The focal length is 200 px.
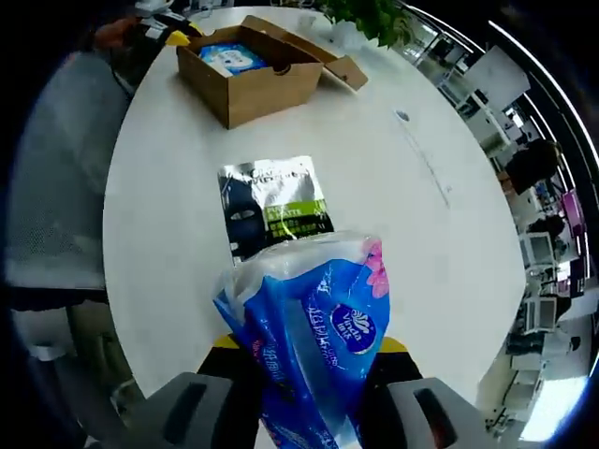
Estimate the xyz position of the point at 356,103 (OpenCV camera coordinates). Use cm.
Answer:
(10.0, -28.5, 33.3)

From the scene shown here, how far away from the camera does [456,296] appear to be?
275 millimetres

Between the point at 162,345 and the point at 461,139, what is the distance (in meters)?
0.925

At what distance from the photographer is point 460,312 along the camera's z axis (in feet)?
0.890

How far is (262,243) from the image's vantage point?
204mm

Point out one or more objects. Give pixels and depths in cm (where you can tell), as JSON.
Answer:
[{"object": "dark-and-green sachet", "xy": [271, 210], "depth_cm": 21.5}, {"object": "white tabletop", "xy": [403, 224], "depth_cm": 27.3}, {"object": "open shoe box", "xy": [253, 70]}, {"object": "blue tissue pack", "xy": [314, 327], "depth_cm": 6.2}]

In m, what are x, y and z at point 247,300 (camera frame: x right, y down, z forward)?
(-0.023, 0.024, 0.072)

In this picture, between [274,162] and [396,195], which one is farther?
[396,195]

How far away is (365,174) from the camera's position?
0.910 ft

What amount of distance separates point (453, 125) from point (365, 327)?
0.828 meters

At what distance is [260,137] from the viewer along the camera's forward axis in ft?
0.805

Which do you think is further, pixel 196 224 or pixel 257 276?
pixel 196 224

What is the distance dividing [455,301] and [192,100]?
581 mm

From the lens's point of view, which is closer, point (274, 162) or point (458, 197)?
point (274, 162)

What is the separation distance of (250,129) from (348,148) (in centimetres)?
15.2

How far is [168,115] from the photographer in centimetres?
21.4

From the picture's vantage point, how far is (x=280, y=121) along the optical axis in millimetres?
263

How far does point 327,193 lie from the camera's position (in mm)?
248
